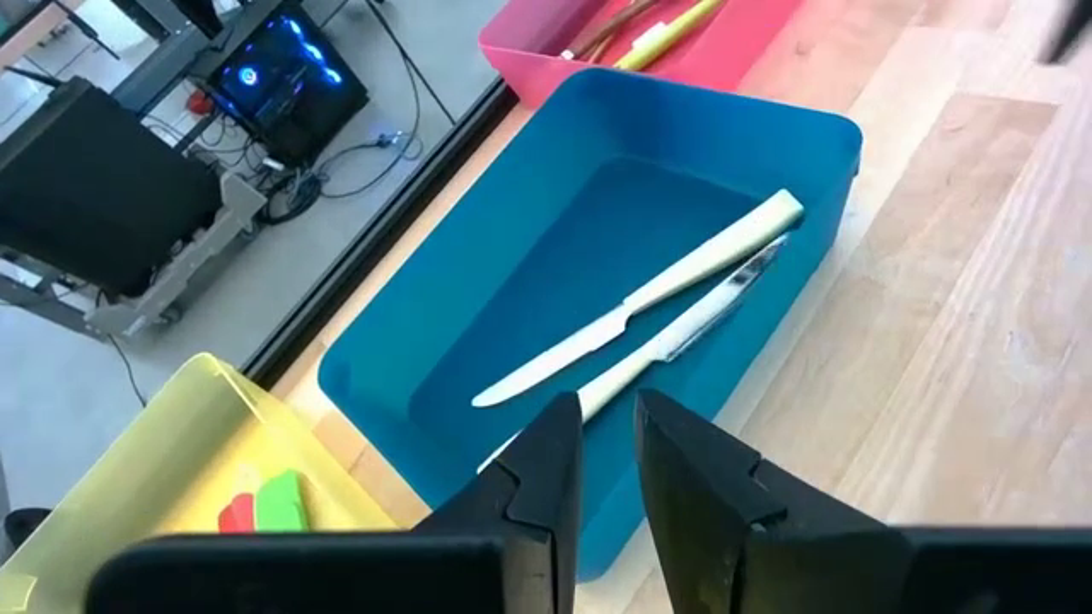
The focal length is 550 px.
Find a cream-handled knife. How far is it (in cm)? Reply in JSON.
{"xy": [775, 214], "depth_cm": 29.9}
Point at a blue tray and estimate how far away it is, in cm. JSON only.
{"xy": [645, 156], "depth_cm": 36.9}
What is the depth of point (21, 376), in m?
2.399
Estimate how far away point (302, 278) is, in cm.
192.3
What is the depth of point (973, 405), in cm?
23.5
